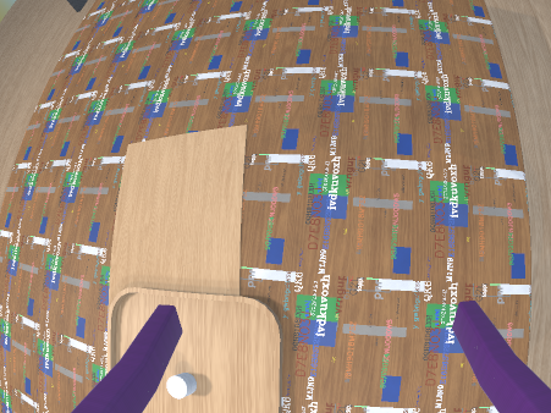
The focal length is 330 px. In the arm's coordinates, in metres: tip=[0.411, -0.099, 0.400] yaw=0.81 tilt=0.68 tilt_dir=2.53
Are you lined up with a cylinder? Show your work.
Cylinder: at (181, 385)
Where the gripper would land if lowered vertically: (346, 311)
Offset right in the picture ≈ -0.208 m
Offset up in the picture ≈ -0.100 m
Picture right, in the arm's axes = (cos(yaw), sin(yaw)) = (cos(0.81), sin(0.81)) = (0.689, 0.724)
Picture up, in the arm's axes = (-sin(yaw), cos(yaw)) = (-0.724, 0.689)
Move = offset right × picture right + offset up × picture up = -0.208 × (0.689, 0.724) + (-0.100) × (-0.724, 0.689) = (-0.071, -0.219) m
Goal = tip + move = (0.411, -0.099) + (-0.071, -0.219) = (0.340, -0.318) m
Distance to move = √((-0.071)² + (-0.219)²) = 0.230 m
Lined up (within 0.02 m)? 0.230 ≥ 0.02, so no
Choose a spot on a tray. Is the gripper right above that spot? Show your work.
Tray: at (225, 400)
Where the gripper would land if lowered vertically: (346, 311)
Offset right in the picture ≈ -0.158 m
Offset up in the picture ≈ -0.120 m
Picture right, in the arm's axes = (cos(yaw), sin(yaw)) = (cos(0.81), sin(0.81)) = (0.689, 0.724)
Picture up, in the arm's axes = (-sin(yaw), cos(yaw)) = (-0.724, 0.689)
Move = offset right × picture right + offset up × picture up = -0.158 × (0.689, 0.724) + (-0.120) × (-0.724, 0.689) = (-0.022, -0.197) m
Goal = tip + move = (0.411, -0.099) + (-0.022, -0.197) = (0.389, -0.296) m
Distance to move = √((-0.022)² + (-0.197)²) = 0.198 m
Lined up (within 0.02 m)? 0.198 ≥ 0.02, so no
